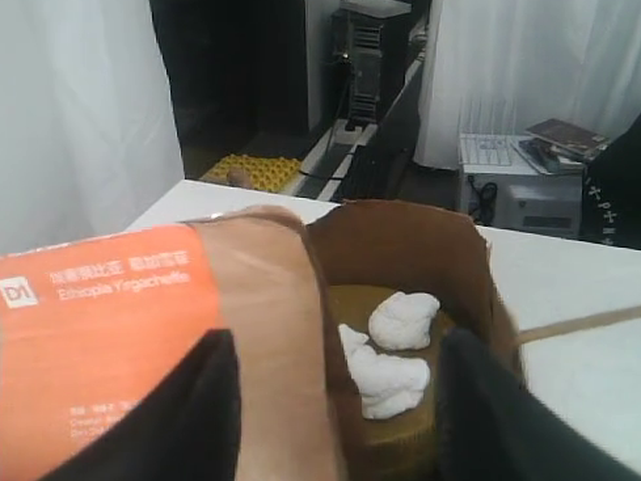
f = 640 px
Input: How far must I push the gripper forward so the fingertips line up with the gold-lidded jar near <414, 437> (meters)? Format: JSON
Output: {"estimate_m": 0.070}
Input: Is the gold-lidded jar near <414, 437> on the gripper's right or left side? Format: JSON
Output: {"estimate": "right"}
